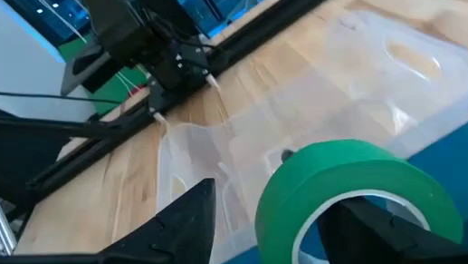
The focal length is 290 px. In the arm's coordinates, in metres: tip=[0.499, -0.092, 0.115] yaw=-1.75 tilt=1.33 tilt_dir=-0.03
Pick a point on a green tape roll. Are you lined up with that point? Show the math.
Green tape roll: at (354, 171)
Spot straight below the gripper: below the image
Gap right in the image ≈ 0.030 m
Gap up in the image ≈ -0.017 m, after correcting for the viewing angle (in raw pixels, the point is above the landing spot)
Image right, in the arm's axes = (cos(yaw), sin(yaw)) = (cos(-1.75), sin(-1.75)) = (-0.178, -0.984)
Image up, in the arm's axes = (-sin(yaw), cos(yaw)) = (0.984, -0.178)
Move = gap right * image right + gap up * image up = 0.030 * (-0.178, -0.984) + (-0.017) * (0.984, -0.178) = (-0.022, -0.026) m
Target = tip + move = (0.499, -0.092) + (-0.022, -0.026) = (0.477, -0.118) m
Distance to move = sqrt((-0.022)^2 + (-0.026)^2) = 0.034 m
Lined up (within 0.02 m)? 0.034 >= 0.02, so no
